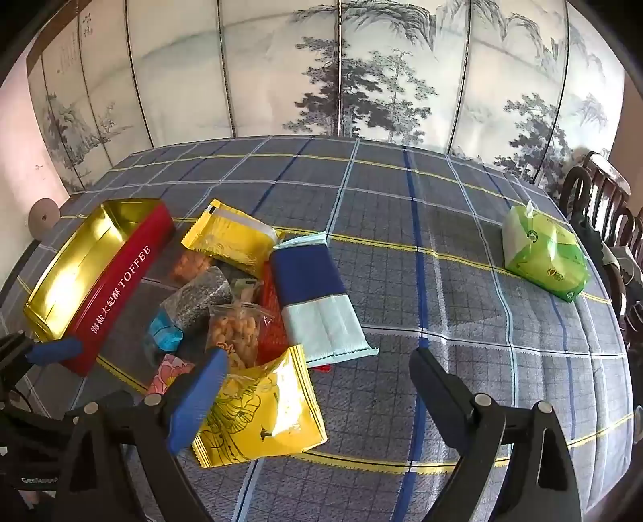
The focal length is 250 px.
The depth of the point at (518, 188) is 39.8 centimeters.
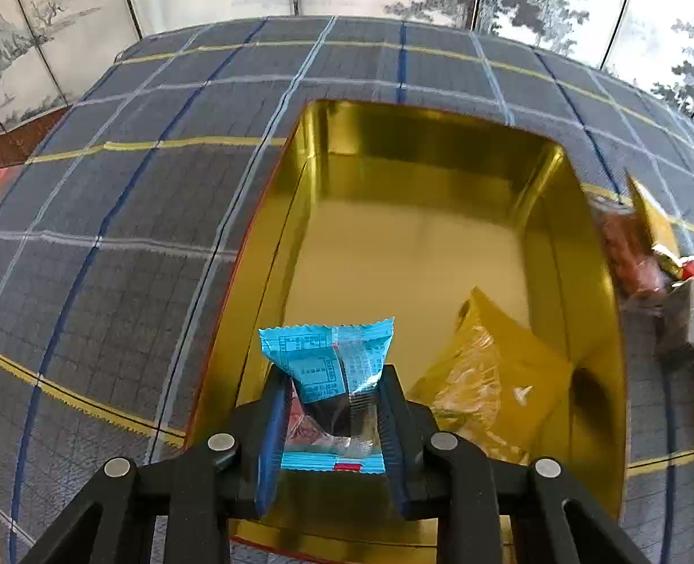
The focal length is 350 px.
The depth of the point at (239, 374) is 15.2 centimeters.
